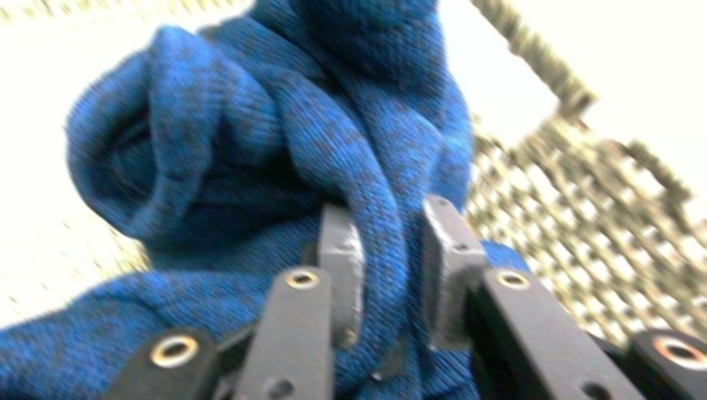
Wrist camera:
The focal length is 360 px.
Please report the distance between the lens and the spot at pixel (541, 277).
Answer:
About 7.2 in.
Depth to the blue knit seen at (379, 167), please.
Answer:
About 3.5 in.
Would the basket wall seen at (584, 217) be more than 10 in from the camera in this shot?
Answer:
No.
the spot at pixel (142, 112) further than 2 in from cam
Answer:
Yes.
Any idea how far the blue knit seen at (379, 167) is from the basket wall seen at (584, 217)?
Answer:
About 4.4 in.
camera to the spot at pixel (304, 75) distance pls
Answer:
About 3.8 in.
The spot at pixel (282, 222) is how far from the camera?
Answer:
About 4.0 in.
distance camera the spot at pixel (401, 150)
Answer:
About 3.7 in.
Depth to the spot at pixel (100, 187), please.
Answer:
About 3.9 in.
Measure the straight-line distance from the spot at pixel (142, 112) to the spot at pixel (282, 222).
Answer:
About 1.8 in.
